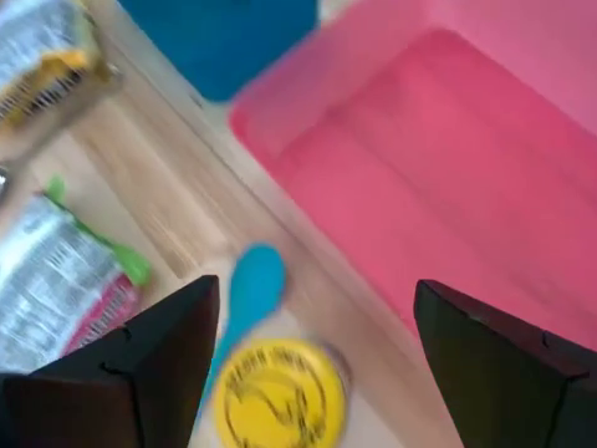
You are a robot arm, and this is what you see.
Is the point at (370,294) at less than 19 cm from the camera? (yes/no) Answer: No
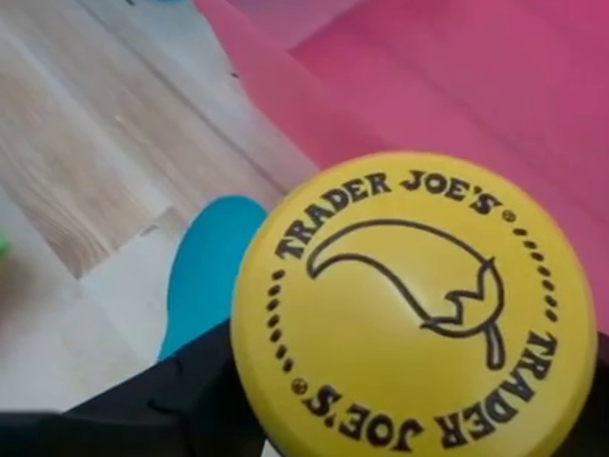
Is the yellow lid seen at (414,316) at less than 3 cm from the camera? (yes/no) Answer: No
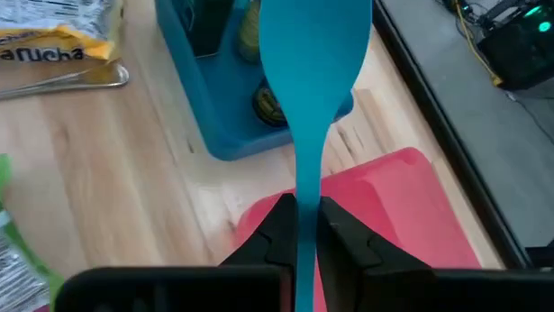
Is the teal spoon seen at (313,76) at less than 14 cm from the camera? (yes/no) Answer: Yes
